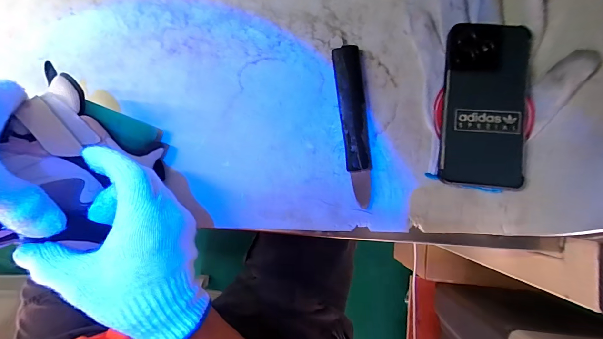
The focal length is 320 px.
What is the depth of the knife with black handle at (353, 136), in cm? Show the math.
Edges: (344, 45), (365, 209)
True span across the line of sight ≈ 17.2 cm
Apparent span = √((365 − 344)² + (209 − 45)²) = 165 px
Distance from the camera = focal length × true span / apparent span = 320 × 17.2 / 165 = 33.4 cm
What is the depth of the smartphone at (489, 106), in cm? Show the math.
Edges: (491, 24), (480, 186)
True span across the line of sight ≈ 16.2 cm
Apparent span = √((491 − 480)² + (186 − 24)²) = 162 px
Distance from the camera = focal length × true span / apparent span = 320 × 16.2 / 162 = 32.0 cm
